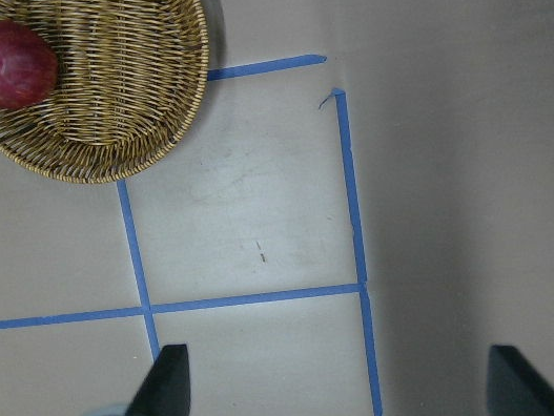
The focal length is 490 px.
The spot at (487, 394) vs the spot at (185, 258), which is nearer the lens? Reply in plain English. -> I'd say the spot at (487, 394).
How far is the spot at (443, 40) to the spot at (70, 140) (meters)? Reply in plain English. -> They're about 0.384 meters apart.
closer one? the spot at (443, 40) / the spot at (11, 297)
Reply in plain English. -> The spot at (443, 40) is closest.
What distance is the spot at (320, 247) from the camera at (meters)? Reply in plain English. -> The depth is 0.507 meters.
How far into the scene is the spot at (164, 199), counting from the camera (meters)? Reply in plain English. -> Its depth is about 0.514 meters.
